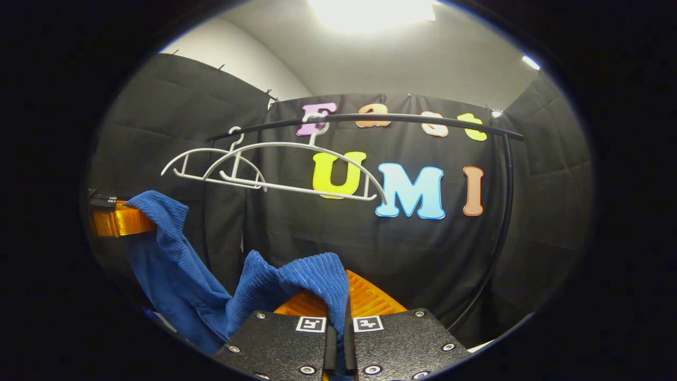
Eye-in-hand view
How far into the scene is the point at [482, 198], counting from the camera? Tell me briefly.
Answer:
Roughly 68.8 cm from the viewpoint.
Could you estimate how far the point at [350, 266] is from the camera? Tell me briefly.
Answer:
Estimated at 78.4 cm.
For the point at [412, 168] and the point at [304, 122], whose distance to the camera is larger? Tell me briefly.
Answer:
It's the point at [412, 168].
Estimate how far from the lens the point at [420, 252] is. Tell me briefly.
Answer:
Approximately 72.6 cm.
The point at [482, 213] and the point at [220, 119]: which is further from the camera? Tell me briefly.
Answer:
The point at [220, 119].
Could you work out the distance between the point at [412, 168] and the point at [482, 213]? Tell me briefly.
Answer:
Close to 51.0 cm.
Next, the distance between the point at [350, 266] and the point at [420, 252]. Tell me briefly.
Answer:
About 36.1 cm apart.
need distance the point at [304, 122] to the point at [220, 119]
Tell me briefly.
Answer:
91.2 cm or so.
